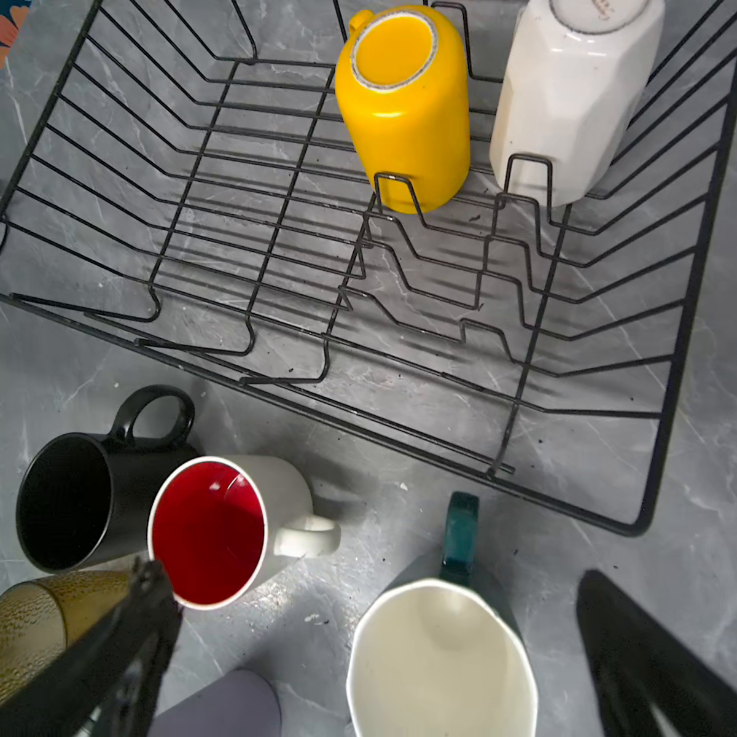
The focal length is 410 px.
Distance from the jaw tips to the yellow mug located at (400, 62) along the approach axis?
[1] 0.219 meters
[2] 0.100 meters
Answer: [1]
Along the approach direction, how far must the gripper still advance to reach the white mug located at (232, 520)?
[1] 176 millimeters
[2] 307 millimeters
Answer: [1]
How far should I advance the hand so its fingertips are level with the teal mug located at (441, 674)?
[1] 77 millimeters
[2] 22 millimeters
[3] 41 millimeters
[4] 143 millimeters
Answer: [1]
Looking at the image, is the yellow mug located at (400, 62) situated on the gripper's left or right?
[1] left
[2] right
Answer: [2]
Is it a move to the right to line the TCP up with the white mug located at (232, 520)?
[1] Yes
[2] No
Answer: [2]
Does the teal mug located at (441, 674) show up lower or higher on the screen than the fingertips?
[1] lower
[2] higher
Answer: [1]
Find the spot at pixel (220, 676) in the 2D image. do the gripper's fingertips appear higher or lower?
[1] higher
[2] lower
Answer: [1]
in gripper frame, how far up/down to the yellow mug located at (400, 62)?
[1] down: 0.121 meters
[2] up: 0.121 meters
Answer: [2]
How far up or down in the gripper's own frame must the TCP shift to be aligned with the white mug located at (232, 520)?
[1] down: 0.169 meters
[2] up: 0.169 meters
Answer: [1]
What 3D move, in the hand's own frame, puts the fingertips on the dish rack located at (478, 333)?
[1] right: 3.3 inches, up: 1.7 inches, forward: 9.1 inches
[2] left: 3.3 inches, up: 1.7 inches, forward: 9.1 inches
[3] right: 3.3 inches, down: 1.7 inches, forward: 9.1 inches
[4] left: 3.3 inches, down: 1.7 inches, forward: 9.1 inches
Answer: [3]
